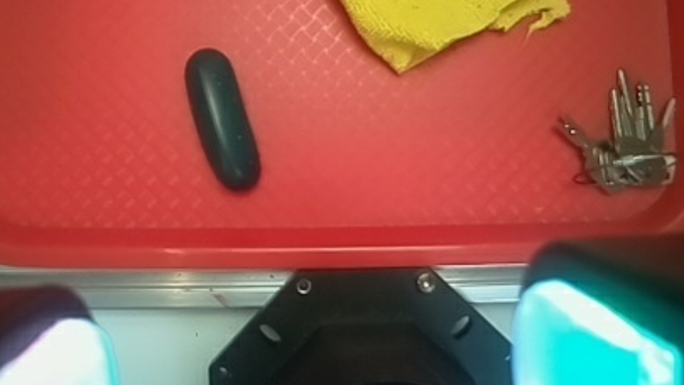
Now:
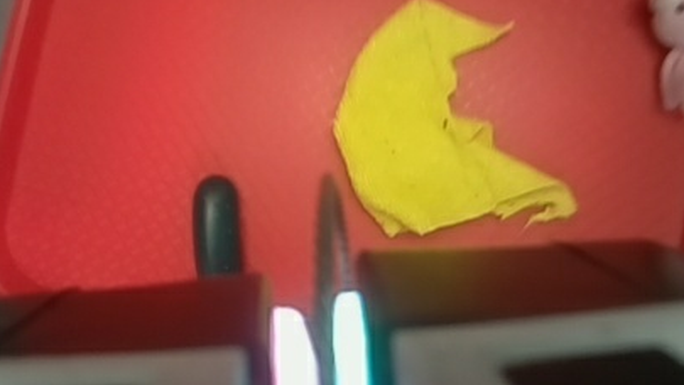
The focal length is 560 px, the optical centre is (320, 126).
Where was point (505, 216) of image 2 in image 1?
[507, 29]
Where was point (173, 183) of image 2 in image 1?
[156, 73]
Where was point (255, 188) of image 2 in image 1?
[248, 58]
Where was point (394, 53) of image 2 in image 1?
out of view
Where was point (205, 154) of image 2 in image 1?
[185, 32]
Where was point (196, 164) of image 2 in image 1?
[178, 45]
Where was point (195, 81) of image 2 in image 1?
out of view
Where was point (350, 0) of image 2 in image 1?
out of view
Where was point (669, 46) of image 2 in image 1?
out of view
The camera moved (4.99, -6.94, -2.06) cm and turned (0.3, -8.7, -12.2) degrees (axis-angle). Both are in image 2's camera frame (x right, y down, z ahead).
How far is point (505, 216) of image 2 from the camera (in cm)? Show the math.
Match in image 1: (507, 29)
Lens distortion: small
Without the rotation = (507, 29) rotated by (-0.3, 8.7, 12.2) degrees = (624, 79)
Shift in y = 79 - 216 = -137 px
Pixels from centre = 79 - 126 = -47 px
Depth = (focal length * move down - pixels from centre * move ahead) / shift = (560 * (-6.94) - (-47) * (-2.06)) / (-137) = (-3886.4 - 96.82) / (-137) = -3983.22 / (-137) = 29.1 cm
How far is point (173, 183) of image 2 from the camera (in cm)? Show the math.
Match in image 1: (156, 73)
Lens distortion: small
Without the rotation = (156, 73) rotated by (-0.3, 8.7, 12.2) degrees = (258, 54)
Shift in y = 54 - 183 = -129 px
Pixels from centre = 54 - 126 = -72 px
Depth = (focal length * move down - pixels from centre * move ahead) / shift = (560 * (-6.94) - (-72) * (-2.06)) / (-129) = (-3886.4 - 148.32) / (-129) = -4034.72 / (-129) = 31.3 cm
